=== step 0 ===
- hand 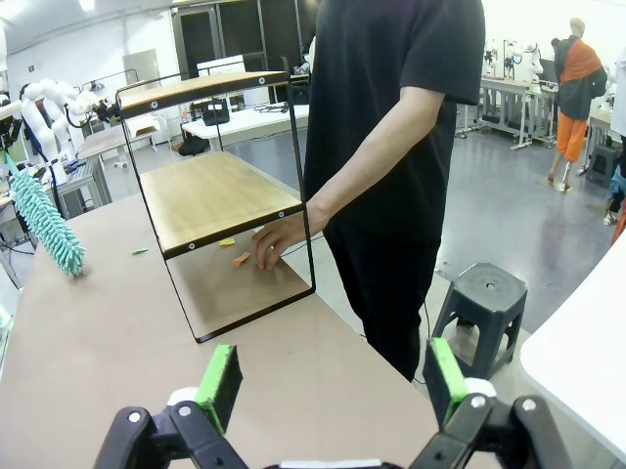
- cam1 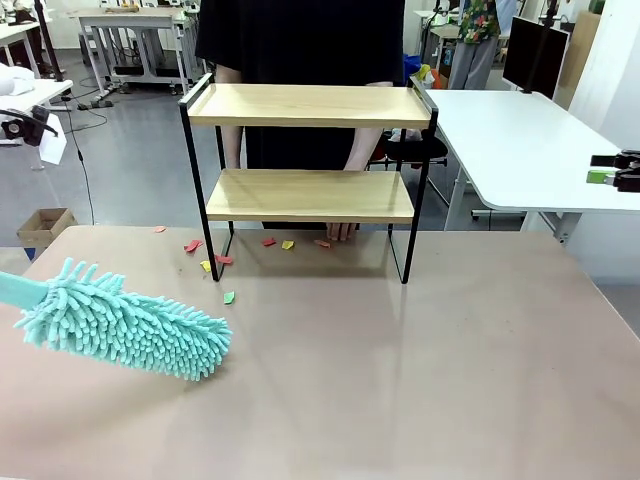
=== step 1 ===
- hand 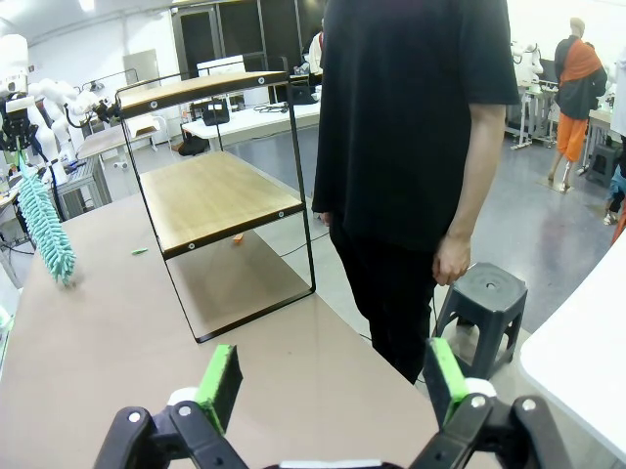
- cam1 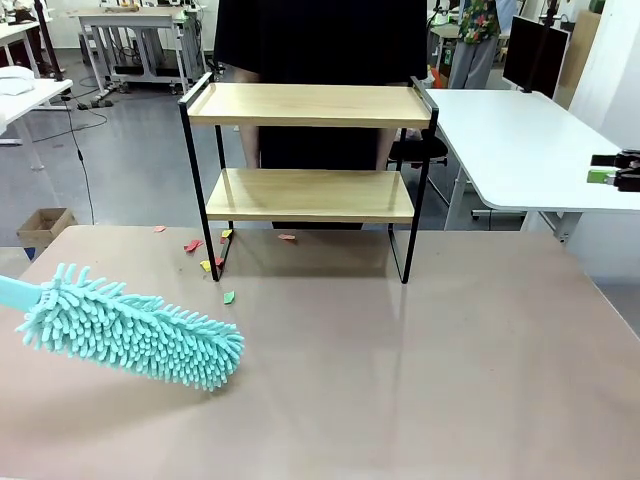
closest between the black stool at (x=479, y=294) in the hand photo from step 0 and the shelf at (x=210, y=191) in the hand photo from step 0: shelf
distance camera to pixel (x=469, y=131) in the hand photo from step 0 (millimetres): 4150
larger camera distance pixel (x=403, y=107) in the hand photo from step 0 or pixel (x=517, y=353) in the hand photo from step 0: pixel (x=517, y=353) in the hand photo from step 0
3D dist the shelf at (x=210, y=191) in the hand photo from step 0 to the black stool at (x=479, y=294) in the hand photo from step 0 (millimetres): 960
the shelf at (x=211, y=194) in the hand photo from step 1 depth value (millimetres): 553
